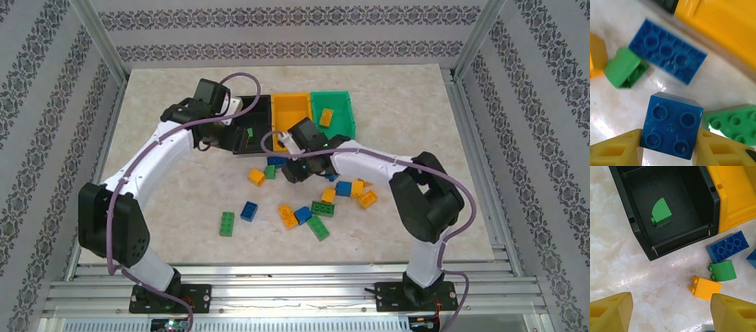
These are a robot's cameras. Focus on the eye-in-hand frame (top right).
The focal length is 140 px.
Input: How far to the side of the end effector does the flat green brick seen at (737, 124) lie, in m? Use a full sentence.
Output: Centering the tool tip on the flat green brick seen at (737, 124) calls for a sideways translation of 0.059 m to the right.
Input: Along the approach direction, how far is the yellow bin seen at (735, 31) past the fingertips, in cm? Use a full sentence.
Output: For the fingertips to be even with the yellow bin seen at (735, 31), the arm must advance 3.5 cm.
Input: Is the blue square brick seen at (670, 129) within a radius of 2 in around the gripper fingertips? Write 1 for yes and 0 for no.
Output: 1
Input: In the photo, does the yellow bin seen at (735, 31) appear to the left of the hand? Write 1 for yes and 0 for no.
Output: 0
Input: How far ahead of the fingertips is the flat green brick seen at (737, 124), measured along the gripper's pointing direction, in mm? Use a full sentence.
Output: The approach-axis offset between the TCP and the flat green brick seen at (737, 124) is 19 mm.
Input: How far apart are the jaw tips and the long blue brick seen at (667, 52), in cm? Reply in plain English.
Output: Straight-line range from the fingertips to the long blue brick seen at (667, 52): 7.0 cm.
